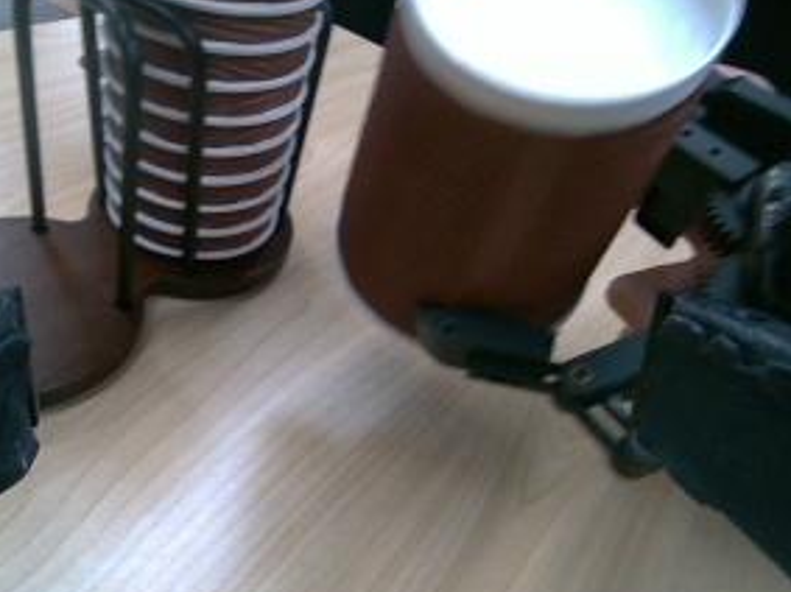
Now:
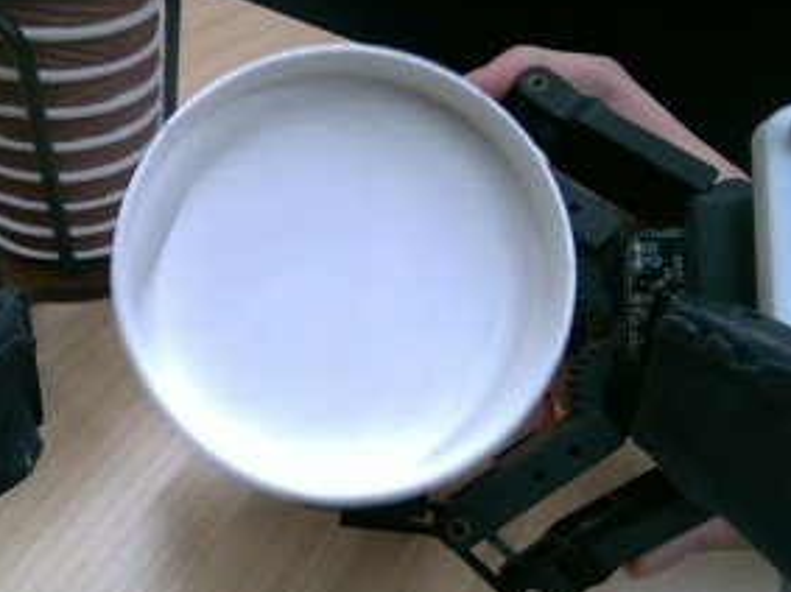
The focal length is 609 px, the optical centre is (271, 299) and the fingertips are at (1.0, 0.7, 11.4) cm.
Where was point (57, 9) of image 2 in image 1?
[233, 26]
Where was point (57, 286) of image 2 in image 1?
[175, 281]
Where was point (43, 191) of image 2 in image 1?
[184, 191]
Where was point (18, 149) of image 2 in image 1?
[171, 150]
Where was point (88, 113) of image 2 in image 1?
[239, 123]
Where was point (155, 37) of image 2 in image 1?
[305, 63]
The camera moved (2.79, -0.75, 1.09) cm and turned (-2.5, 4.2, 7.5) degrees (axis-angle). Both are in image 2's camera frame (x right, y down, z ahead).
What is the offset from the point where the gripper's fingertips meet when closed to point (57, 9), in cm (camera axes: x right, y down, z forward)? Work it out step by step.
Same point in image 1: (233, 26)
Lens distortion: small
With the camera's turn undone = (233, 26) rotated by (2.5, -4.2, -7.5) degrees = (148, 1)
Disparity in x = 148 - 57 = 91 px
Pixels from centre = 148 - 271 = -123 px
Depth = (focal length · move right - pixels from centre · move ahead) / disparity = (609 · 2.79 - (-123) · 1.09) / 91 = (1699.11 - (-134.07)) / 91 = 1833.18 / 91 = 20.1 cm
Right of the camera = (x - centre x) · depth / focal length = (57 - 271) · 20.1 / 609 = -7.1 cm
Down from the camera = (y - centre y) · depth / focal length = (9 - 299) · 20.1 / 609 = -9.6 cm
Offset = (right, down, depth) - fingertips = (-7.1, -9.6, 20.1) - (1.0, 0.7, 11.4) = (-8.1, -10.3, 8.7) cm
Between the fingers? no
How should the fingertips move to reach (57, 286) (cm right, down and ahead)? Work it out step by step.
Same point in image 1: (175, 281)
Lens distortion: small
With the camera's turn undone = (175, 281) rotated by (2.5, -4.2, -7.5) degrees = (125, 270)
Disparity in x = 125 - 57 = 68 px
Pixels from centre = 125 - 271 = -146 px
Depth = (focal length · move right - pixels from centre · move ahead) / disparity = (609 · 2.79 - (-146) · 1.09) / 68 = (1699.11 - (-159.14)) / 68 = 1858.25 / 68 = 27.3 cm
Right of the camera = (x - centre x) · depth / focal length = (57 - 271) · 27.3 / 609 = -9.6 cm
Down from the camera = (y - centre y) · depth / focal length = (286 - 299) · 27.3 / 609 = -0.6 cm
Offset = (right, down, depth) - fingertips = (-9.6, -0.6, 27.3) - (1.0, 0.7, 11.4) = (-10.6, -1.3, 15.9) cm
Between the fingers? no
